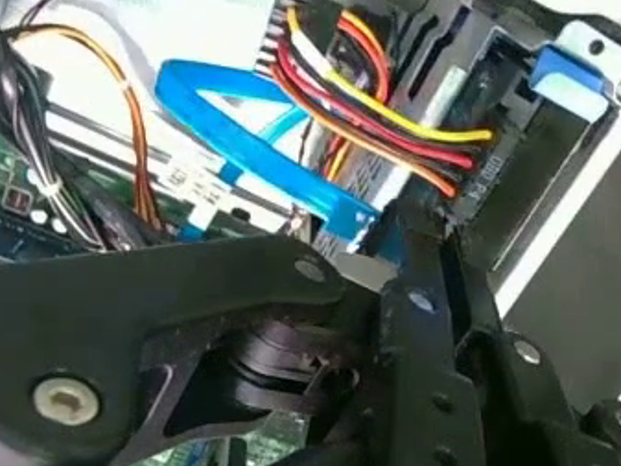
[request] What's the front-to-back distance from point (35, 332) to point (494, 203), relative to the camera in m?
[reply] 0.096
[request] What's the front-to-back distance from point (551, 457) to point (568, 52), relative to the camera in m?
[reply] 0.065
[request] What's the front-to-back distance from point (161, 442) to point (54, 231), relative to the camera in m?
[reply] 0.217
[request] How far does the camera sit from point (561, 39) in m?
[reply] 0.152
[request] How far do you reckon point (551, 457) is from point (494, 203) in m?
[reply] 0.092
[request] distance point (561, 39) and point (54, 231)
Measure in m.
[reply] 0.233
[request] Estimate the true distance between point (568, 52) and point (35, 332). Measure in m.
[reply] 0.123
